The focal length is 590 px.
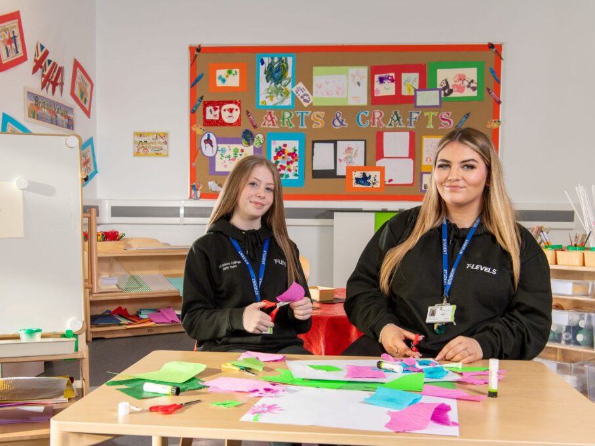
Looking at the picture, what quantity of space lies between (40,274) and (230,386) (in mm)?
1139

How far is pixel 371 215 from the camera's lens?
4.51 metres

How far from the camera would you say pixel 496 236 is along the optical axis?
1720 mm

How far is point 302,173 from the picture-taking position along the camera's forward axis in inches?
190

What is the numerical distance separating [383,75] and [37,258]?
3.46m

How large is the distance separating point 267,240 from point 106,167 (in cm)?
318

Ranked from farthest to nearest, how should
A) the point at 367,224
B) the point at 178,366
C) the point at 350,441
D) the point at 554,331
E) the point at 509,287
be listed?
the point at 367,224
the point at 554,331
the point at 509,287
the point at 178,366
the point at 350,441

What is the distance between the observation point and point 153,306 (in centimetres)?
465

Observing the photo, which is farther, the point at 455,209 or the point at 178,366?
the point at 455,209

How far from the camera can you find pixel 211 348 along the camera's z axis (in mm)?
1840

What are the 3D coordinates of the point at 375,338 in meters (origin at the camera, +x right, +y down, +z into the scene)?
(0.23, 0.34, 1.73)

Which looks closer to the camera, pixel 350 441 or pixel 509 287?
pixel 350 441

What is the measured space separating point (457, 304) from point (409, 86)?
11.1ft

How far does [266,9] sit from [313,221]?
1.76 metres

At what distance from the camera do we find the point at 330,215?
4.78 metres

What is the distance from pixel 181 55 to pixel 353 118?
4.91 feet

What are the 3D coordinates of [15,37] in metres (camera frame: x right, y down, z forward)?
(-1.65, -1.09, 3.42)

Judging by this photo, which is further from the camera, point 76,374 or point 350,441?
point 76,374

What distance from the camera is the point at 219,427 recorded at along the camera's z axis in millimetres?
887

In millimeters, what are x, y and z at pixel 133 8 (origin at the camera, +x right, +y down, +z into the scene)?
(-1345, -1755, 4821)

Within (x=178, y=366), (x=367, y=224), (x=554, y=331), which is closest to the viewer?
(x=178, y=366)

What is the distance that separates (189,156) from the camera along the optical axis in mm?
4844

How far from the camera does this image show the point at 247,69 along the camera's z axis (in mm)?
4793
